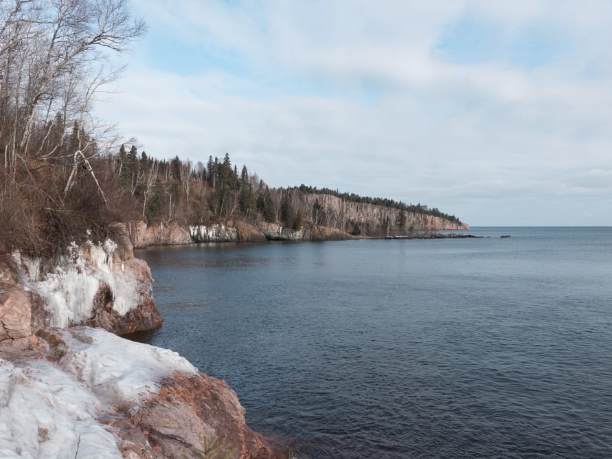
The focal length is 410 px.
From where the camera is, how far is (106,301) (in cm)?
1865

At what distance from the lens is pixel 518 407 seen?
12124mm

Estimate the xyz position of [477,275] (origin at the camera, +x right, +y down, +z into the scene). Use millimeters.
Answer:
(18980, 5068, 44632)

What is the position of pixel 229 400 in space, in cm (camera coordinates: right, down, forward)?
(-184, 411, 980)

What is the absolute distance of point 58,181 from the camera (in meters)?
18.0

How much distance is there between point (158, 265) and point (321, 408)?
4322 centimetres

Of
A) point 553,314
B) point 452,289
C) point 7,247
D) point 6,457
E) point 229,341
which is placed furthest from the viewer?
point 452,289

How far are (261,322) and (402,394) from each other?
11.3m

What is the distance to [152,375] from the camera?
8.96m

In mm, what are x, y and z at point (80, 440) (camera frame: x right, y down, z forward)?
(-3393, 3185, 6219)

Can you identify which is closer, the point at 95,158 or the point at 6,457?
the point at 6,457

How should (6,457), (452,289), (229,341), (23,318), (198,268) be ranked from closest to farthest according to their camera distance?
1. (6,457)
2. (23,318)
3. (229,341)
4. (452,289)
5. (198,268)

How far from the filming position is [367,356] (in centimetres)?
1693

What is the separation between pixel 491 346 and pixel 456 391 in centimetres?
569

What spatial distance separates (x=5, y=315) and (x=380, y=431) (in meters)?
9.66

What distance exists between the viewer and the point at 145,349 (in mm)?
10133

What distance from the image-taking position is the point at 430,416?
11.7 meters

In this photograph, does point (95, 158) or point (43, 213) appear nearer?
point (43, 213)

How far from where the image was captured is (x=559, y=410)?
11.9 m

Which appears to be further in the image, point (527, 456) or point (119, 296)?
point (119, 296)

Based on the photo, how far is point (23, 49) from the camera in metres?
16.8

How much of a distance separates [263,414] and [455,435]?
5383 mm

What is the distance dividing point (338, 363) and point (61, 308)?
1056 cm
